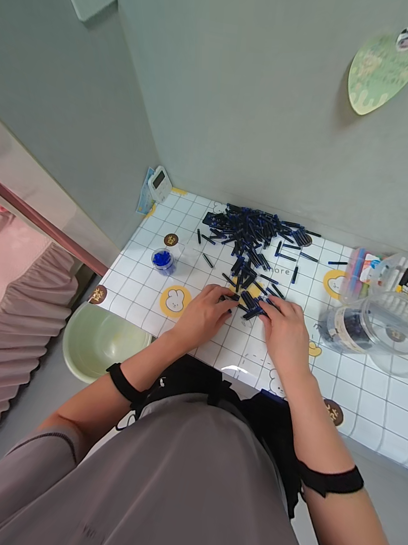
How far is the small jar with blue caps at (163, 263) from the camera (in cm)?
48.0
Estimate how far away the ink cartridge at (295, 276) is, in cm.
48.7
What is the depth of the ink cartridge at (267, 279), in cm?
48.5
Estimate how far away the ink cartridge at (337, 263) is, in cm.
49.6
